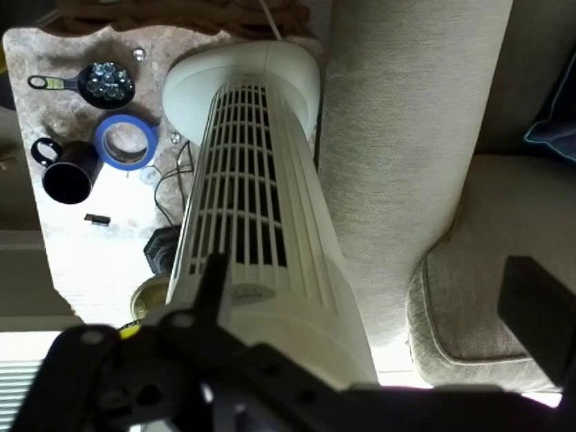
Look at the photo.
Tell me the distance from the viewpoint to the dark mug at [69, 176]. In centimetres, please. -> approx. 87.7 centimetres
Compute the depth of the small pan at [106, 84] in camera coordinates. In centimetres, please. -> approx. 86.4 centimetres
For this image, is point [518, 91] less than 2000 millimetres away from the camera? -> yes
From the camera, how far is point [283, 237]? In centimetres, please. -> approx. 35.1 centimetres
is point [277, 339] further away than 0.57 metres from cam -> no
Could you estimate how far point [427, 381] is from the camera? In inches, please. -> approx. 34.9 inches
